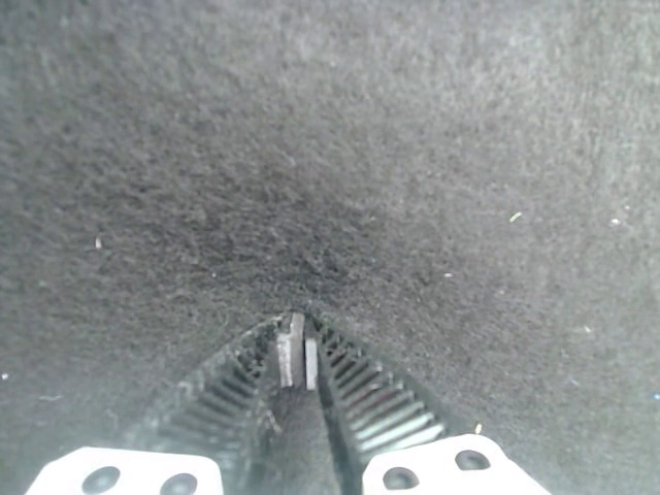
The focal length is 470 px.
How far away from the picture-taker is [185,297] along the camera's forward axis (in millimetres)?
107

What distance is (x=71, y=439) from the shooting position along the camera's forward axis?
0.382 ft

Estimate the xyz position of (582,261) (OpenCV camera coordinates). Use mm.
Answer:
(59, 5, 107)

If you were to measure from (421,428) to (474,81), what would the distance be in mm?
69

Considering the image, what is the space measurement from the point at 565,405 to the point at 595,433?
12 millimetres

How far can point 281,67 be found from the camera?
0.310ft

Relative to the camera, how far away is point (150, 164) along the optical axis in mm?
99

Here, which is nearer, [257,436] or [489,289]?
[257,436]

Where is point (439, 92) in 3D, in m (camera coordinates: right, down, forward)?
(0.024, -0.031, 0.097)

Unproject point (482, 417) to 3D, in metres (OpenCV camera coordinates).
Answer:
(0.039, 0.044, 0.117)

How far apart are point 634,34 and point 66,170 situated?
4.74 inches

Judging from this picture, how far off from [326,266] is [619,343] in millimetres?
73

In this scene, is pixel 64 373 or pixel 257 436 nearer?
pixel 257 436

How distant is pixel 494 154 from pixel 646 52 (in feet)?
0.12

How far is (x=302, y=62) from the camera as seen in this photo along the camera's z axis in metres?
0.09

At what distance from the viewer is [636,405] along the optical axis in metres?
0.12

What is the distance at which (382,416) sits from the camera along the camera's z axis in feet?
0.28

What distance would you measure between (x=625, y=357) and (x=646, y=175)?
1.73 inches

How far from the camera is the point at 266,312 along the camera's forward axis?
4.27 inches

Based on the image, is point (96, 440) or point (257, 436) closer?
point (257, 436)

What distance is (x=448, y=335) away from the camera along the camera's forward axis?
0.11 meters
